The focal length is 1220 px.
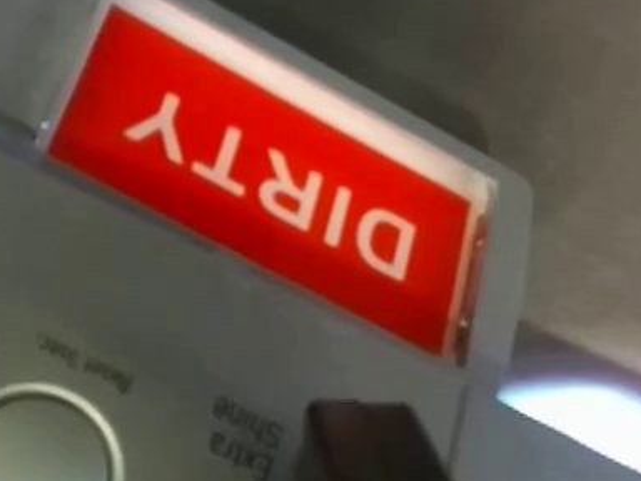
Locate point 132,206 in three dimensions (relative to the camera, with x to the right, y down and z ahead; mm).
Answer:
(-29, -5, 187)

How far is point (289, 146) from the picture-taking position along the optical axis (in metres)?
0.216

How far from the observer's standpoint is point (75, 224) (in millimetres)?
178

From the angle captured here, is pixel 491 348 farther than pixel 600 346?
No

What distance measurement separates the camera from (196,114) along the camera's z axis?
0.208m

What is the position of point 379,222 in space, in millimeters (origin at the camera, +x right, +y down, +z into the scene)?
(10, -3, 219)

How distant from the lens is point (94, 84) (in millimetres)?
199

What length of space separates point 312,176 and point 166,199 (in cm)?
3.1

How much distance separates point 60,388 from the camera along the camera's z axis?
0.165 metres

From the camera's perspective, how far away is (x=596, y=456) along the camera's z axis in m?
0.210

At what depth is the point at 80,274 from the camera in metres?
0.174

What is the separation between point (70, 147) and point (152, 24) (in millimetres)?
32

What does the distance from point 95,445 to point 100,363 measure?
0.012 meters

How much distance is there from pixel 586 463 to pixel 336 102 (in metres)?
0.076

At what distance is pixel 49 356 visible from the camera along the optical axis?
0.166 meters

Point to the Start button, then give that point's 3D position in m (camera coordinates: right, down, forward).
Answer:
[35, 470], at (-0.038, 0.031, 0.159)
